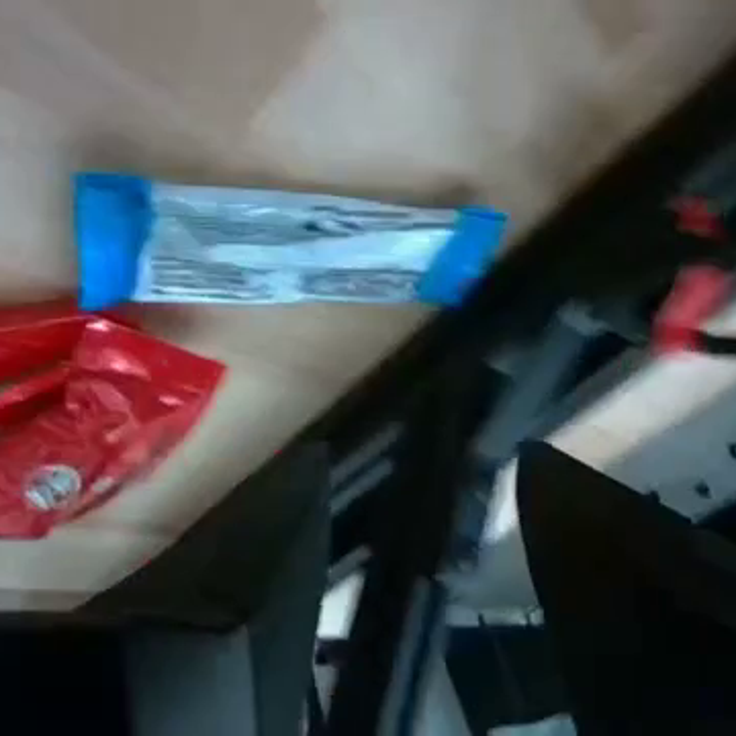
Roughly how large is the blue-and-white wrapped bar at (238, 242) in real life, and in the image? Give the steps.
Actual span ~ 10.3 cm
Opposite edges: (76, 242), (499, 242)
Span in pixels = 499 - 76 = 423 px
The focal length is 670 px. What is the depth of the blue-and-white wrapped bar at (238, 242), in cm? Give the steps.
Distance from the camera = focal length * actual span / span in pixels = 670 * 10.3 / 423 = 16.3 cm
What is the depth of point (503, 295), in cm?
18.9
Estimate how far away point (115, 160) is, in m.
0.130
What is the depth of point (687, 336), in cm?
19.6
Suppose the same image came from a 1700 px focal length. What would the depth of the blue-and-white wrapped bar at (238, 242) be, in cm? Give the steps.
Distance from the camera = focal length * actual span / span in pixels = 1700 * 10.3 / 423 = 41.4 cm
